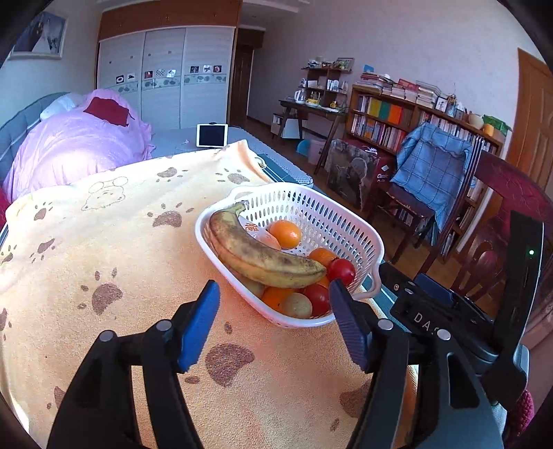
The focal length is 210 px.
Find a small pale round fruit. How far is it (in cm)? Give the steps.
Position in the image: (296, 306)
Endpoints: (282, 301), (312, 310)
Span in the image = sqrt((312 - 282)^2 + (310 - 301)^2) = 31 px
Real span ≈ 2.5 cm
Distance = focal length * real span / span in the image = 210 * 2.5 / 31 = 16.9 cm
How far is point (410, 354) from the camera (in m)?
0.060
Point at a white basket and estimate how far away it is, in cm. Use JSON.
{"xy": [327, 225], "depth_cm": 26.8}
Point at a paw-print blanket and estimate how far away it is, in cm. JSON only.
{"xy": [102, 251], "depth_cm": 21.8}
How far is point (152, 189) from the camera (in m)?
0.345
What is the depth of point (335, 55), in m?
2.088
